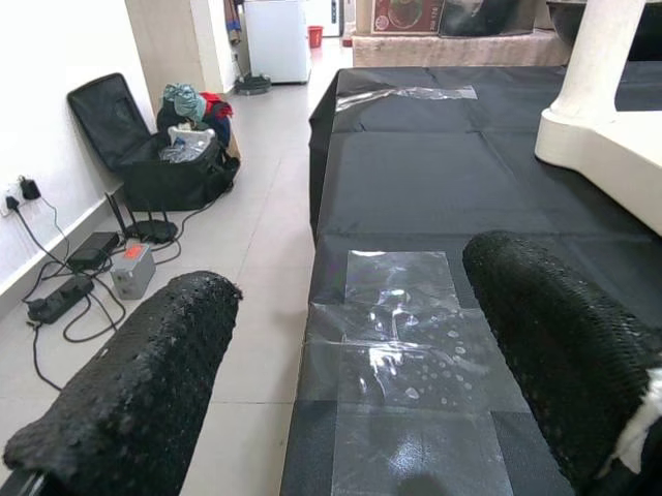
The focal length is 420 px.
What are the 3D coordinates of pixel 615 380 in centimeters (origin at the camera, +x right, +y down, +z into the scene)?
(3.9, 1.8, 5.8)

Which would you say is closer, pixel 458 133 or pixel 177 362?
pixel 177 362

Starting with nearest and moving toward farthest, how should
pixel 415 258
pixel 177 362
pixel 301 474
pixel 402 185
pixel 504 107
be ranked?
pixel 177 362
pixel 301 474
pixel 415 258
pixel 402 185
pixel 504 107

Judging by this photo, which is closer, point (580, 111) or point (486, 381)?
point (486, 381)

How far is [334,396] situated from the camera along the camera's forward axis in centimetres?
17.6

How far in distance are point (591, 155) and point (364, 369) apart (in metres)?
0.28

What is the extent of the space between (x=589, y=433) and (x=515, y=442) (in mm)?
106

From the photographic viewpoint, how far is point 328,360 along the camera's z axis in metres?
0.19

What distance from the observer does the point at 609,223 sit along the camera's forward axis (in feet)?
0.94

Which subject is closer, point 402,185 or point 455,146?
point 402,185

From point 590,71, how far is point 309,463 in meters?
0.37

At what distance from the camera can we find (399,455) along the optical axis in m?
0.15

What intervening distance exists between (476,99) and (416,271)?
0.39 m

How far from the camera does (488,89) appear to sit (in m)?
0.59

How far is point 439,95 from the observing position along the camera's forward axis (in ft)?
1.86

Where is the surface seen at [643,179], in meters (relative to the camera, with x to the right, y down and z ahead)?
(0.208, -0.046, 0.284)

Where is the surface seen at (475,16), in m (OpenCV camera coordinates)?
(0.384, -0.627, 1.143)

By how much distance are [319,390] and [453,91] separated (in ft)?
1.69

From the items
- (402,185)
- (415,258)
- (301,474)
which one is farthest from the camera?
(402,185)

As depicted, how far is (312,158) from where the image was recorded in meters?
0.88

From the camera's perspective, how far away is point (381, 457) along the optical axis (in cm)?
15.2

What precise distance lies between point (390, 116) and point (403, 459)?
42.2cm

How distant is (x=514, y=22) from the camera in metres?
1.18
